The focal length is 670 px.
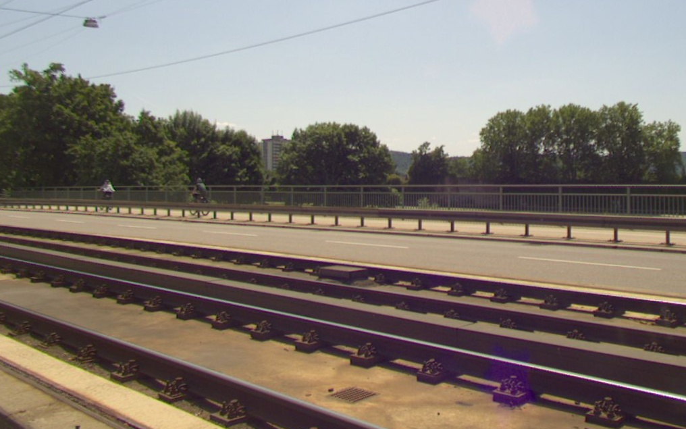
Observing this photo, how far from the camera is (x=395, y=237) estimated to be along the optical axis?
21.7 m

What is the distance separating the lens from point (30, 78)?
61.5 meters

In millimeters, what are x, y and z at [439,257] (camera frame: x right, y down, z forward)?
(2220, 954, 15283)

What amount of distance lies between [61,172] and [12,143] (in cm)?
421

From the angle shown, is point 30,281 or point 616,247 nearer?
point 30,281

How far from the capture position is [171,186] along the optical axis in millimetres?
57618

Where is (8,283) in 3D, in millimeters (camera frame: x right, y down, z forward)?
(-5189, 1026, 11454)

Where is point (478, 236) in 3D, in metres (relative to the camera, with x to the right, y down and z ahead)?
(4.33, 0.69, 21.18)

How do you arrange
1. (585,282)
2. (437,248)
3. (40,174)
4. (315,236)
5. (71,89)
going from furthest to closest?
(40,174), (71,89), (315,236), (437,248), (585,282)

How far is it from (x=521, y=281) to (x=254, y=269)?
4588mm

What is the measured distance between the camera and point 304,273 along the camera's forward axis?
11.1 metres

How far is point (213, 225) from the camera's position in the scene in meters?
30.2

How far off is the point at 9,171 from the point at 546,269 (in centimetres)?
7028

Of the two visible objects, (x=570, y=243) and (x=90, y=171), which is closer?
(x=570, y=243)

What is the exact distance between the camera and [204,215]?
1190 inches

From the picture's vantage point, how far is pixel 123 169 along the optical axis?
54170mm

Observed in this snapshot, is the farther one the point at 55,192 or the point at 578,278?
the point at 55,192

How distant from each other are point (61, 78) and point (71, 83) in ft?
2.89

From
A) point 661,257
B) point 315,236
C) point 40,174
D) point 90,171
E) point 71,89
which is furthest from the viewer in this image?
point 40,174

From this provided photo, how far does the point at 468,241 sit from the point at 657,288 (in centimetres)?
991

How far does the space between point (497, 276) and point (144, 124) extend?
2129 inches

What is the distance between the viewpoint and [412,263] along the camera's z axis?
14.0 meters

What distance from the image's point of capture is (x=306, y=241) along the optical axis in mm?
21646
